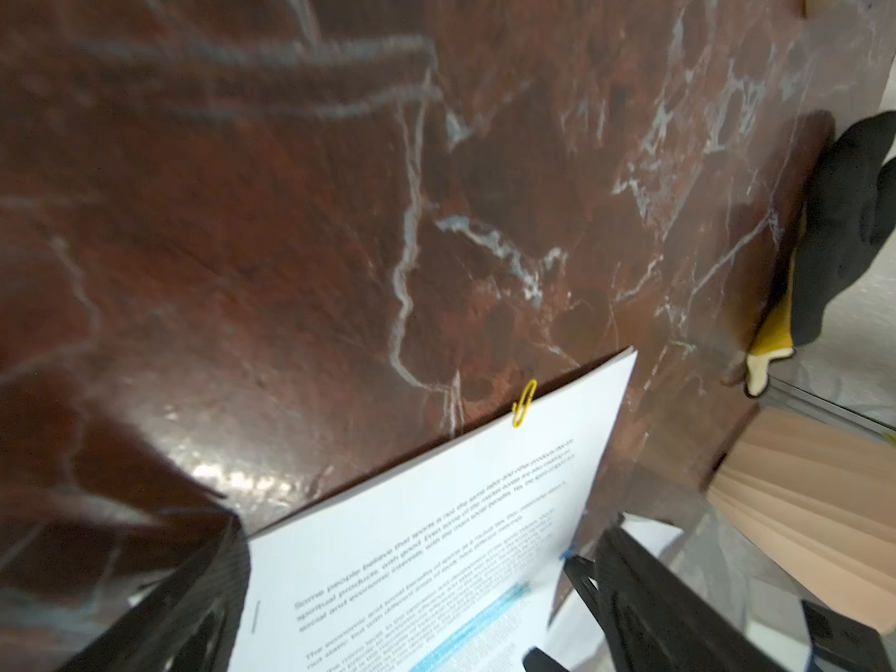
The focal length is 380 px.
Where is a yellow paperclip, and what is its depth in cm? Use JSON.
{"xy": [522, 404], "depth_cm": 15.2}
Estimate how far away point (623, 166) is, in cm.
12.7
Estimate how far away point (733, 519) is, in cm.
51.6
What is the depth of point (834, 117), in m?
0.225
